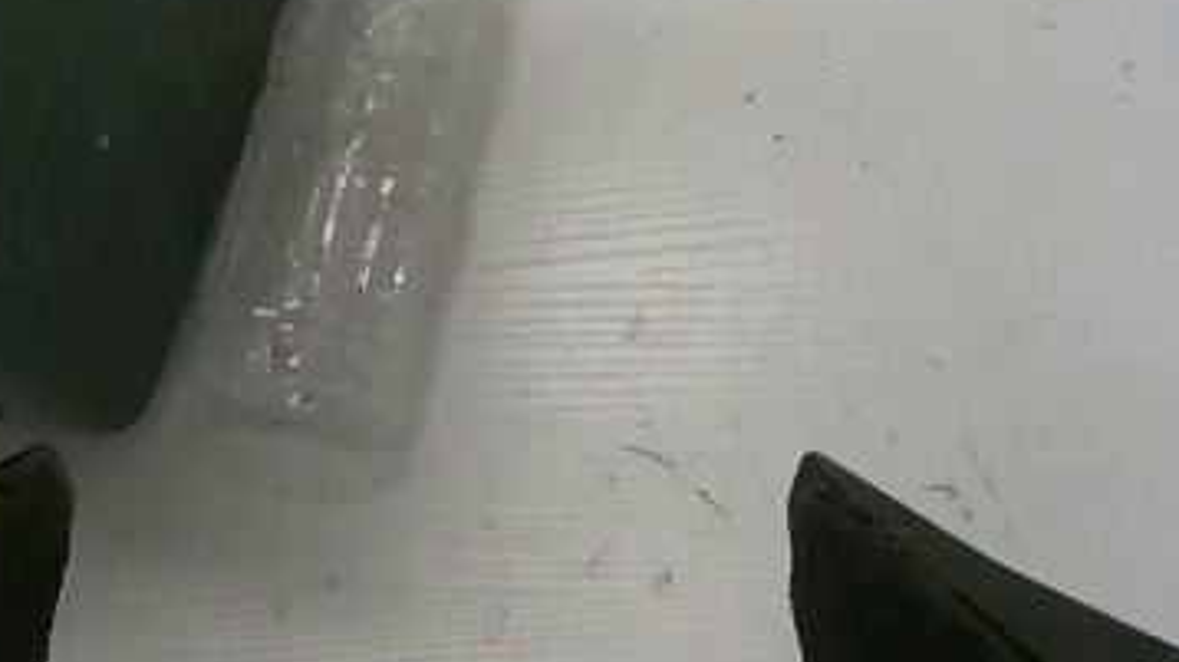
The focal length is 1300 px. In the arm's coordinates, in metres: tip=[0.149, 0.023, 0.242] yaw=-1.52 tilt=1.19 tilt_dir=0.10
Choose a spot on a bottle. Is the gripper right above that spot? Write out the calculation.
Bottle: pixel (334, 261)
Spot straight below the gripper: (563, 634)
Error right in the picture: about -0.064 m
Error up in the picture: about 0.106 m
Picture right, in the arm's axes = (cos(yaw), sin(yaw)) = (cos(-1.52), sin(-1.52)) = (0.051, -0.999)
Picture up, in the arm's axes = (-sin(yaw), cos(yaw)) = (0.999, 0.051)
Move = error right * picture right + error up * picture up = -0.064 * (0.051, -0.999) + 0.106 * (0.999, 0.051) = (0.103, 0.069) m
New position = tip + move = (0.149, 0.023) + (0.103, 0.069) = (0.252, 0.092) m
Length of the move = sqrt(0.103^2 + 0.069^2) = 0.124 m
Lined up (within 0.02 m)? 0.124 >= 0.02, so no
